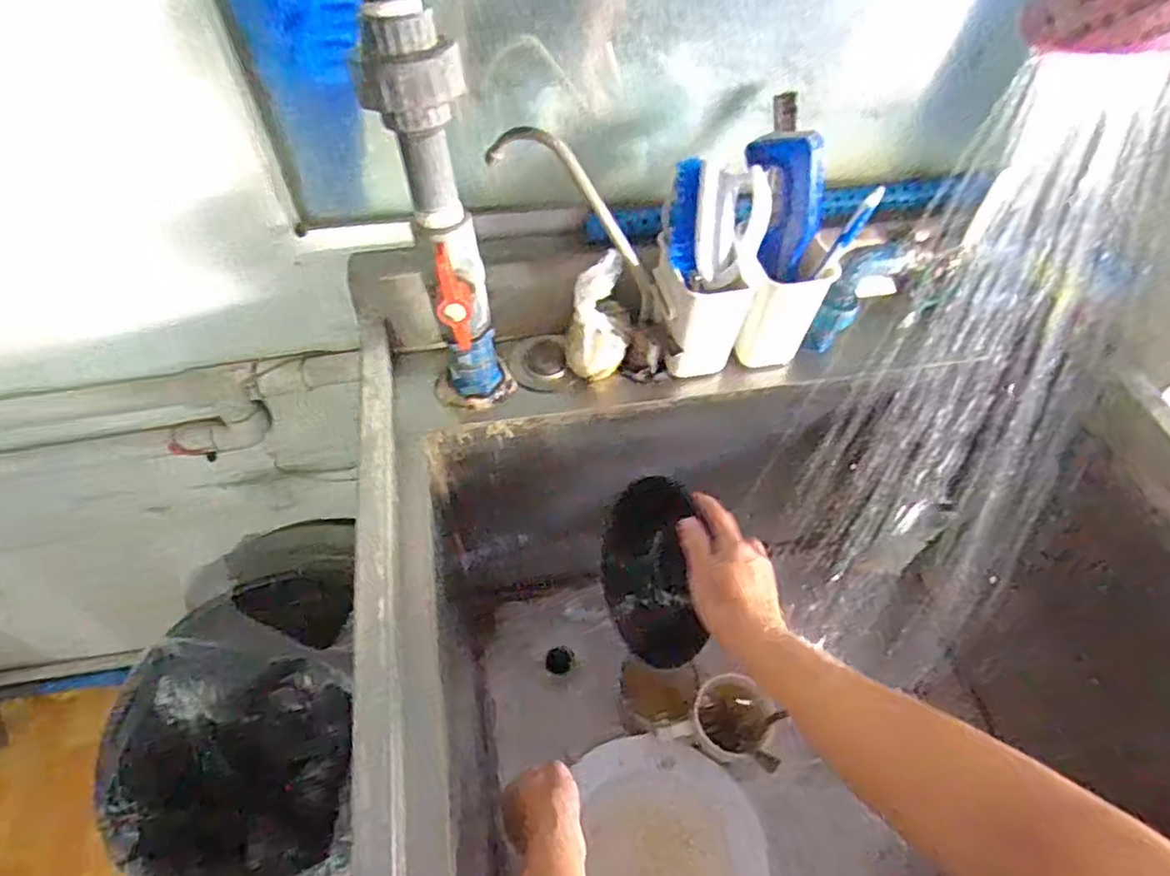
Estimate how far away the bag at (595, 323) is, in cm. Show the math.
Opposite edges: (611, 249), (592, 382)
Actual span ~ 11.7 cm
Span in pixels = sqrt((611 - 592)**2 + (382 - 249)**2) = 134 px
Focal length ~ 660 px
Depth = focal length * actual span / span in pixels = 660 * 11.7 / 134 = 57.6 cm
